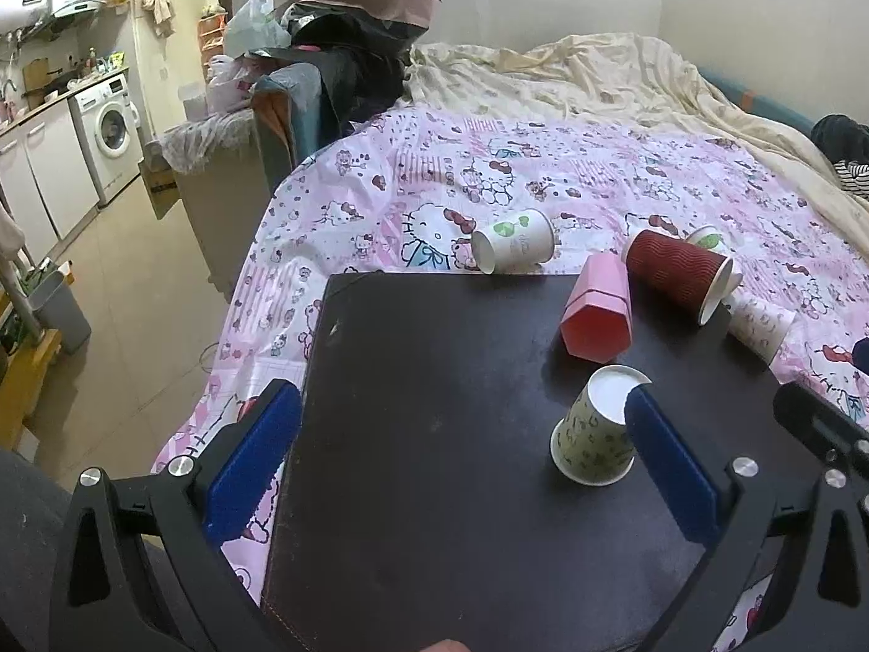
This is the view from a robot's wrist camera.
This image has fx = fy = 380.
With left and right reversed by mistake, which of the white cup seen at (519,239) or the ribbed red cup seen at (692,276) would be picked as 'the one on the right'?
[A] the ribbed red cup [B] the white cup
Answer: B
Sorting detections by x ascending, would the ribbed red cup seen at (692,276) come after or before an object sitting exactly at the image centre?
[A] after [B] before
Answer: A
